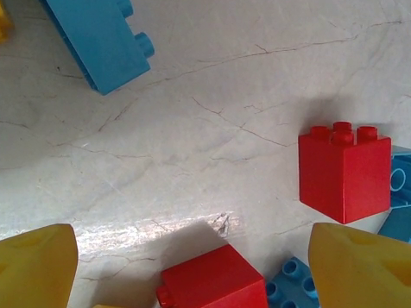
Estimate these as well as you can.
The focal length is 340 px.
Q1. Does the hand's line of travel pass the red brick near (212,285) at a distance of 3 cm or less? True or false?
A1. false

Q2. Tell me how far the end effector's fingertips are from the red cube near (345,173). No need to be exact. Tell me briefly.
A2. 10 cm, roughly.

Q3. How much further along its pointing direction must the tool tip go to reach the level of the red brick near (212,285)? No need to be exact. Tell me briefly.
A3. That'd be 3 cm.

